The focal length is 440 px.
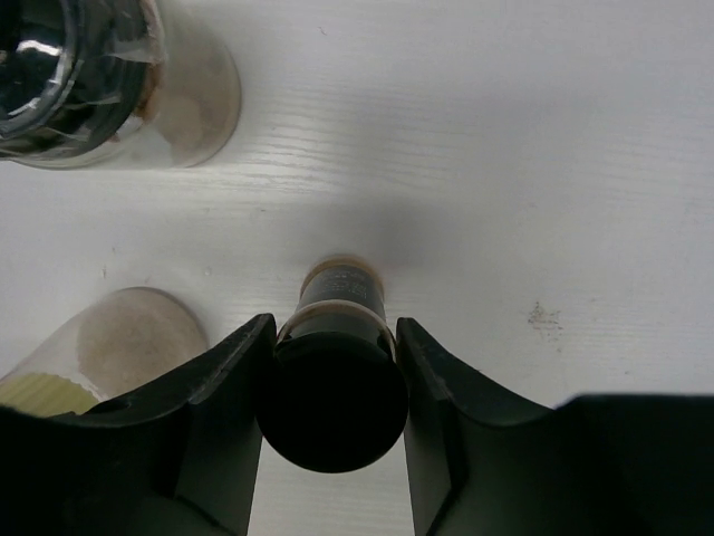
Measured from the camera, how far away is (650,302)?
212 mm

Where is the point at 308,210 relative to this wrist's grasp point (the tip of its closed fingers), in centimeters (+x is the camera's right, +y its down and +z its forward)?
(-1.5, -4.7, 5.1)

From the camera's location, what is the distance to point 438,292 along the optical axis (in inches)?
8.29

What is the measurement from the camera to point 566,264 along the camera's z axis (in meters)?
0.207

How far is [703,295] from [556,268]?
76 millimetres

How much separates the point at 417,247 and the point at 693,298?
13.9 cm

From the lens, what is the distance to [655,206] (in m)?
0.200

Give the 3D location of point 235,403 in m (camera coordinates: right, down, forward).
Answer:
(-0.026, 0.029, 0.098)

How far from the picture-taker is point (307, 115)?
0.623 ft

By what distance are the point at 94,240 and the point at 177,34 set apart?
11.7 cm

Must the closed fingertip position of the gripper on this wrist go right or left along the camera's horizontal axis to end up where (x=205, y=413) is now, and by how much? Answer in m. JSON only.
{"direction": "left", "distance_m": 0.021}

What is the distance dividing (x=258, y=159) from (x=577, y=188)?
0.477 ft

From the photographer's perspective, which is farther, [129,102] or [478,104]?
[478,104]

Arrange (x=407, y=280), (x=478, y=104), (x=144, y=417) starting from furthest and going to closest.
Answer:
(x=407, y=280), (x=478, y=104), (x=144, y=417)

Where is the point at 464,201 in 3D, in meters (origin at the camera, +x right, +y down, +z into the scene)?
(0.051, -0.034, 0.199)

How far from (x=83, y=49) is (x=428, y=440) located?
0.352ft

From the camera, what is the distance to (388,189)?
19.8 cm

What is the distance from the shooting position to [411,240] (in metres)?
0.204

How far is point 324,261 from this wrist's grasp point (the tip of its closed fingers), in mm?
62

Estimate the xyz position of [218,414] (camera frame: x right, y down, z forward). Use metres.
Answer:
(-0.026, 0.027, 0.085)

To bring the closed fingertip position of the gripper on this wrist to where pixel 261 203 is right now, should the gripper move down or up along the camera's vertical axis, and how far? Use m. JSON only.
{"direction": "up", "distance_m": 0.050}

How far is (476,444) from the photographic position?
5.2 cm

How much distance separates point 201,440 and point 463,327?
161 millimetres

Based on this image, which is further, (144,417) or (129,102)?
(129,102)

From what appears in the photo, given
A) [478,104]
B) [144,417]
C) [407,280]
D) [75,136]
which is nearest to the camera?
[144,417]

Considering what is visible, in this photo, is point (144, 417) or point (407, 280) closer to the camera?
point (144, 417)

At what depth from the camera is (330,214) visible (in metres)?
0.201
